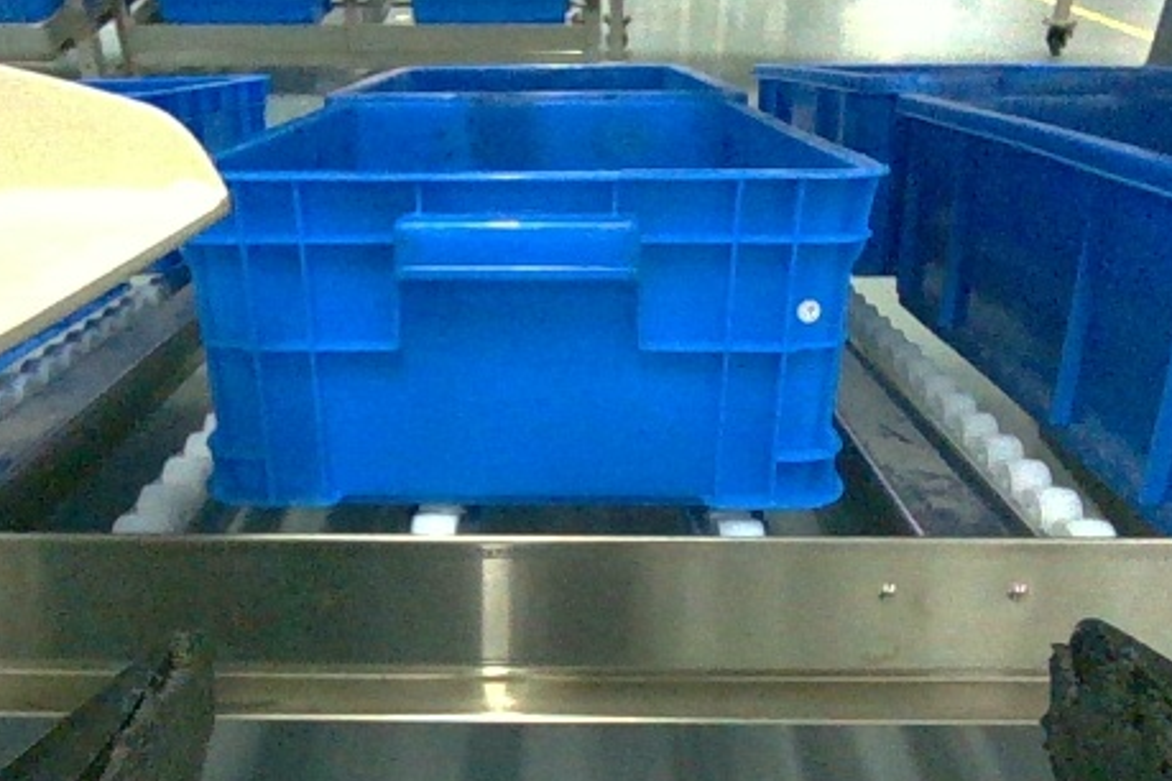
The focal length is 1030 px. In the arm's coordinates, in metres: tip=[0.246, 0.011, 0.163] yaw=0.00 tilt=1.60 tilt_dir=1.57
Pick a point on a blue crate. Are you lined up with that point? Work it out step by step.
Blue crate: pixel (524, 299)
Going straight down, the gripper lands: below the picture
Gap right in the picture ≈ -0.015 m
Gap up in the picture ≈ 0.368 m
Picture right, in the arm's axes = (cos(yaw), sin(yaw)) = (cos(0.00), sin(0.00)) = (1.000, 0.000)
Picture up, in the arm's axes = (-sin(yaw), cos(yaw)) = (0.000, 1.000)
Move = gap right × picture right + gap up × picture up = -0.015 × (1.000, 0.000) + 0.368 × (0.000, 1.000) = (-0.015, 0.368) m
Target = tip + move = (0.246, 0.011) + (-0.015, 0.368) = (0.231, 0.379) m
Distance to move = √((-0.015)² + 0.368²) = 0.368 m
Lined up (within 0.02 m)? 0.368 ≥ 0.02, so no
